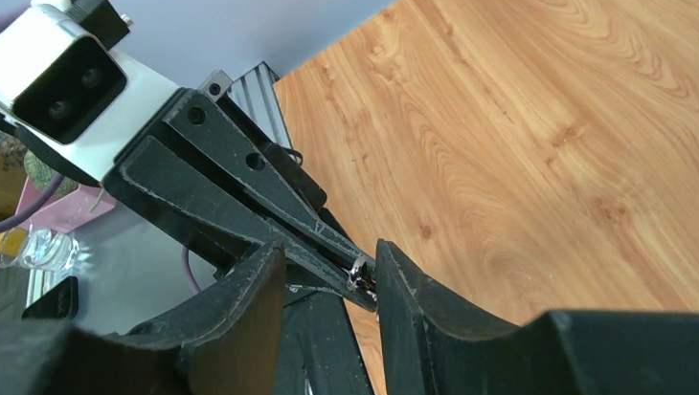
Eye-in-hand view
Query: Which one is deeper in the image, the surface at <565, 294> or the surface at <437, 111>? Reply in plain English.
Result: The surface at <437, 111> is deeper.
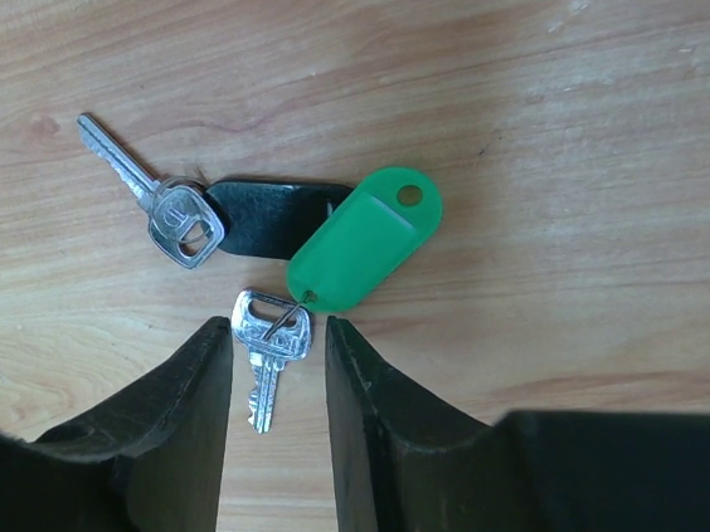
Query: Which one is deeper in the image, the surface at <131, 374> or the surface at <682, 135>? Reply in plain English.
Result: The surface at <131, 374> is deeper.
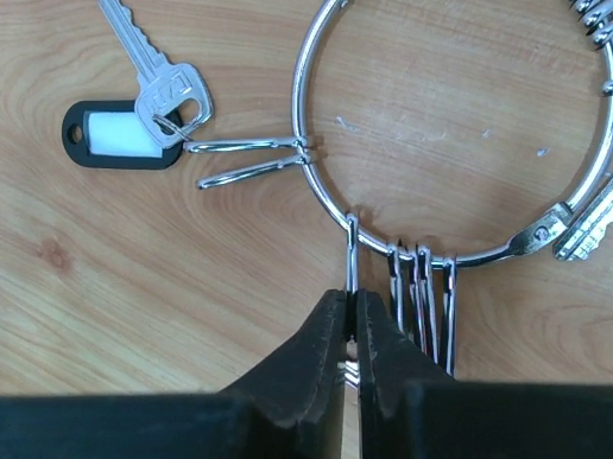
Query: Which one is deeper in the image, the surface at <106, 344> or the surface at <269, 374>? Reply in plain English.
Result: The surface at <106, 344> is deeper.
